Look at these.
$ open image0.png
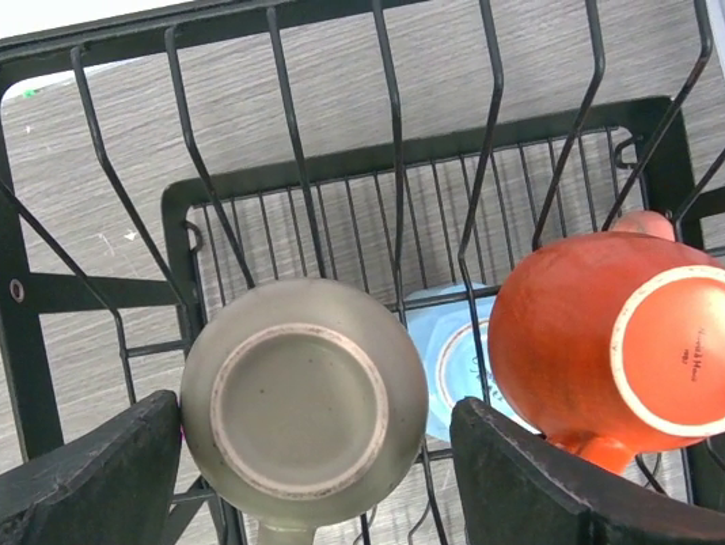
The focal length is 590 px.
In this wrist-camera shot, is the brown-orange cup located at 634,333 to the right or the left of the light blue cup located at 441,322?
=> right
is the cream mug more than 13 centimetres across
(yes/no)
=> no
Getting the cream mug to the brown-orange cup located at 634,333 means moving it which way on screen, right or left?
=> right
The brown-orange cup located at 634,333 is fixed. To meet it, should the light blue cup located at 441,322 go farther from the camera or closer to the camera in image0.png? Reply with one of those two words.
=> closer
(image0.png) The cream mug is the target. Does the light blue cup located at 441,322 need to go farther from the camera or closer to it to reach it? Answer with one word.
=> closer
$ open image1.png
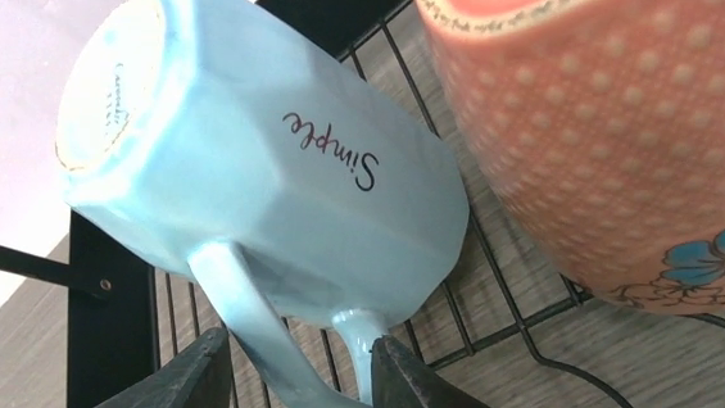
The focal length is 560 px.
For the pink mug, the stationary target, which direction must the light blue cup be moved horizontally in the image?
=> right
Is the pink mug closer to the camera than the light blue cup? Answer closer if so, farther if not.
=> closer
